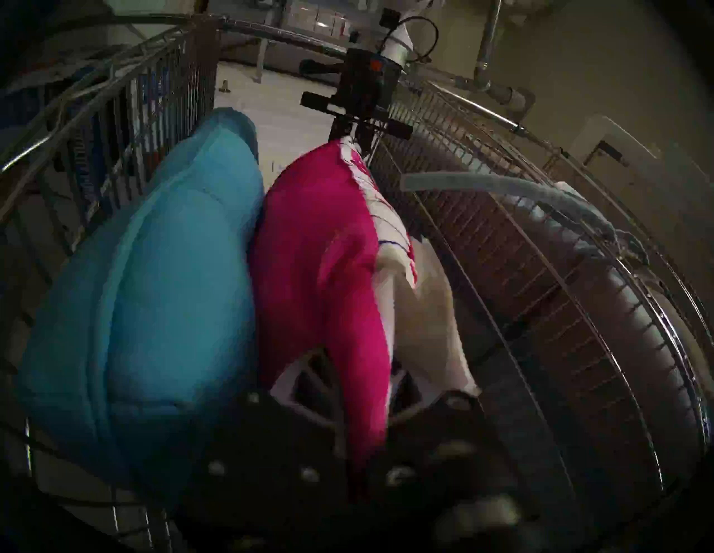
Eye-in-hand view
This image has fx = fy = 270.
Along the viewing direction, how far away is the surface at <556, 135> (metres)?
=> about 1.838 m
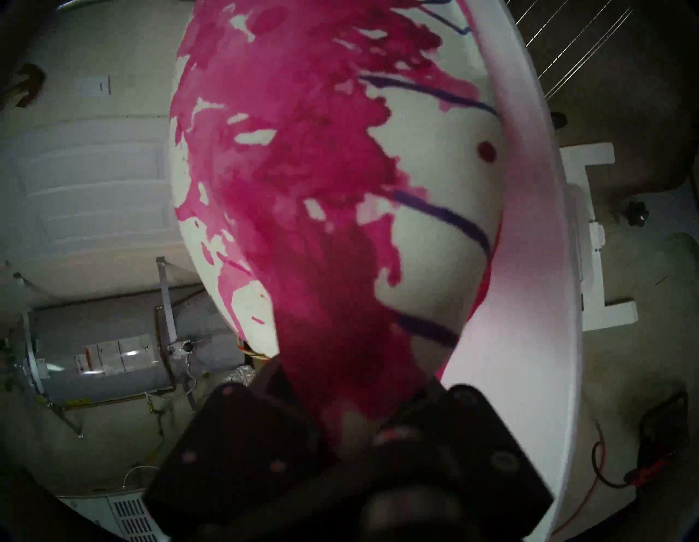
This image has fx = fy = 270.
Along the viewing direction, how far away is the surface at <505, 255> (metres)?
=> about 0.163 m
